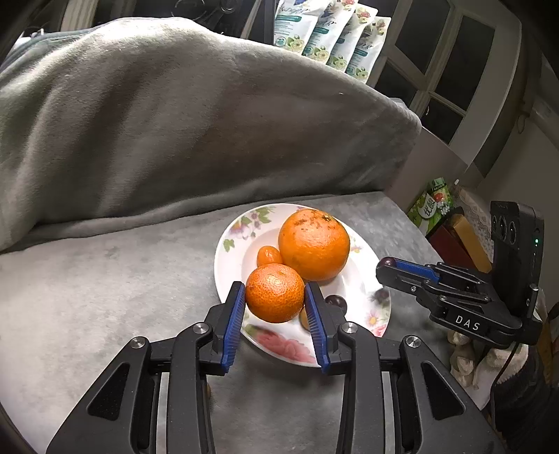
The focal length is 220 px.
Operator: Which of the point at [406, 183] or the point at [101, 216] is the shorter distance from the camera? Tell me briefly.
Robot: The point at [101, 216].
Operator: So how far away from us is the point at [217, 234] in this picture? No need to be exact. Tell me briefly.
Robot: Depth: 0.23 m.
Operator: Find the distance between the point at [217, 234] and the point at [252, 387]. No need to be exact. Tell me briefly.
Robot: Straight line: 0.16 m.
